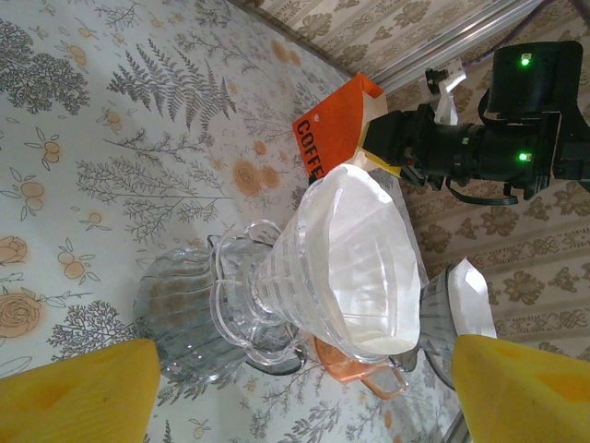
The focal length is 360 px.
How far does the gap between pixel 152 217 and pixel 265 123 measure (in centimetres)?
23.0

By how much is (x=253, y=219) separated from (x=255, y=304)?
181 mm

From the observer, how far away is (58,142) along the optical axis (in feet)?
0.87

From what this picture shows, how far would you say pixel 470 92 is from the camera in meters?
0.77

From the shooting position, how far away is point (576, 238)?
25.75 inches

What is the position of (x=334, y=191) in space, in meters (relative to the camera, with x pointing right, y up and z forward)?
(0.018, 0.015, 0.175)

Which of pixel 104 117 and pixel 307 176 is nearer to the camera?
pixel 104 117

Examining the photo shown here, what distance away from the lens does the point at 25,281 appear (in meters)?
0.22

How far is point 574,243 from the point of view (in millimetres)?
655

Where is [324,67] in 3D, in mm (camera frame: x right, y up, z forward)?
(51, 294, 682)

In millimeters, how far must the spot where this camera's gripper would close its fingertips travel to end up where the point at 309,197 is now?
100

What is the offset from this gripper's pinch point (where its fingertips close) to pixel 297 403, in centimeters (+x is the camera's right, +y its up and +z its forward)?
(-0.3, -15.3, 27.6)

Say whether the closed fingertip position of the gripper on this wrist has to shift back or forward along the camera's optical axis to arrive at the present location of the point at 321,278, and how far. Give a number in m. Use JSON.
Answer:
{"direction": "forward", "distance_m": 0.067}

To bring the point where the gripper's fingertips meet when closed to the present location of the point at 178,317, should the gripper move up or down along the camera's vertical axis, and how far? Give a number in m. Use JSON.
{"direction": "down", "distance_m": 0.030}

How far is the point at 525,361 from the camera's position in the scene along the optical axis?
0.07 metres

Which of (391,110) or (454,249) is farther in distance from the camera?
(391,110)

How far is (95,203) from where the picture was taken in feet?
0.90

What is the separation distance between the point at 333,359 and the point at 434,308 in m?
0.14

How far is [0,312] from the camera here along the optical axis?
0.692 ft

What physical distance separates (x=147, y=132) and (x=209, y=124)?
8.3cm

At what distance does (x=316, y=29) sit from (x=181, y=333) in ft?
2.00

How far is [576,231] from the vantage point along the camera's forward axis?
654 mm

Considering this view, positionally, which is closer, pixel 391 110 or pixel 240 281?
pixel 240 281

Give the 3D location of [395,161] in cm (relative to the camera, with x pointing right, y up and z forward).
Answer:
(10.9, 6.8, 40.2)

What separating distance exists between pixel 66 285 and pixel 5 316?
0.04 m

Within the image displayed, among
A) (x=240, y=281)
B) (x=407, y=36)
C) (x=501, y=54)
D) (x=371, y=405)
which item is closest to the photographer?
(x=240, y=281)

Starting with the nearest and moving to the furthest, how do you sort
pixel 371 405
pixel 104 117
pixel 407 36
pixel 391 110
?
pixel 104 117, pixel 371 405, pixel 407 36, pixel 391 110
